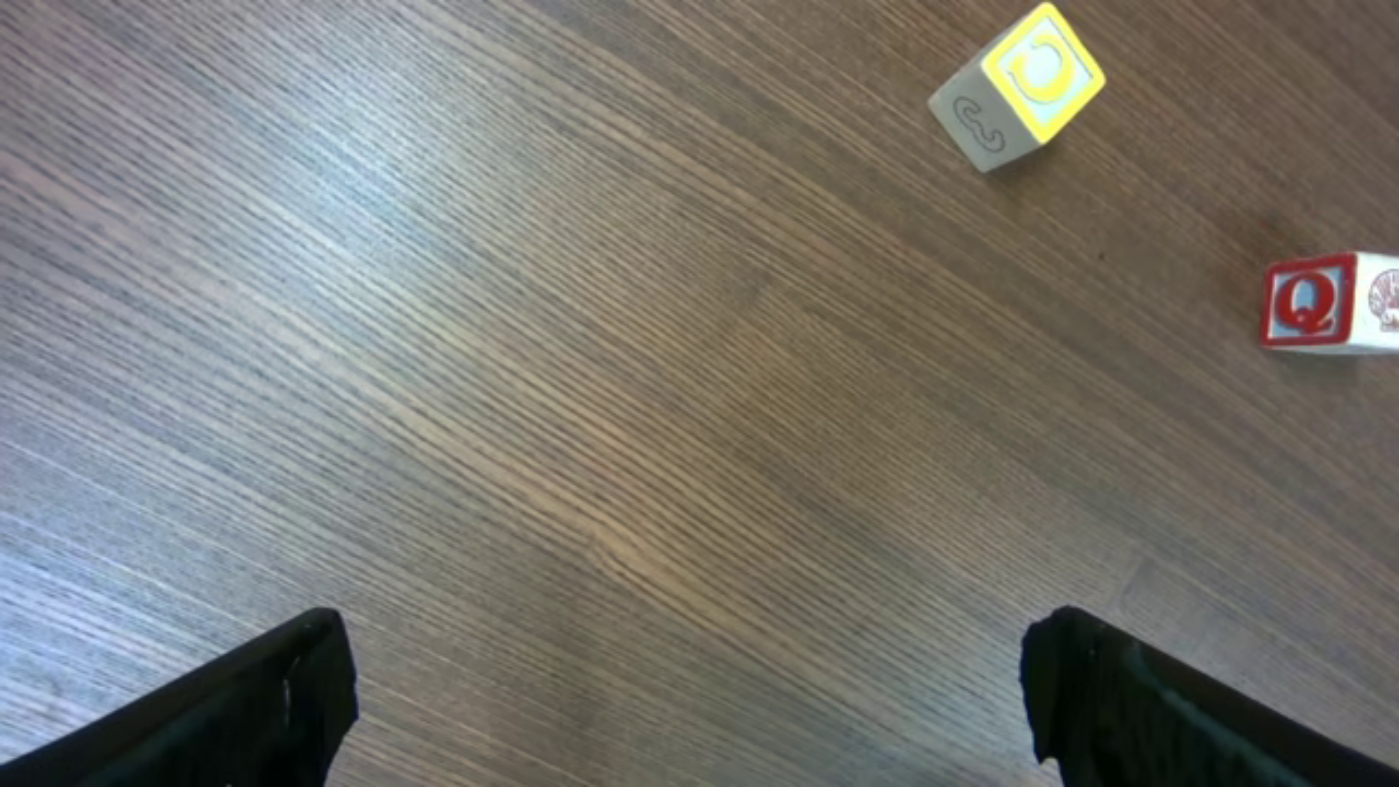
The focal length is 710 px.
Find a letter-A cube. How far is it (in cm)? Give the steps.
Pixel: (1032, 77)
Endpoints: (984, 48), (1054, 135)
Size in pixels = √((1054 − 984)² + (135 − 48)²) = 112 px
Actual size ≈ 3.1 cm
Distance = focal length × actual size / size in pixels = 710 × 3.1 / 112 = 19.7 cm
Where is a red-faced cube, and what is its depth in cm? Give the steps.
Pixel: (1334, 294)
Endpoints: (1330, 256), (1330, 350)
Size in pixels = 350 − 256 = 94 px
Actual size ≈ 3.1 cm
Distance = focal length × actual size / size in pixels = 710 × 3.1 / 94 = 23.4 cm
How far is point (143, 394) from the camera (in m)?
0.187
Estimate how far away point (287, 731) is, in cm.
8.2
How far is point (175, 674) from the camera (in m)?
0.189
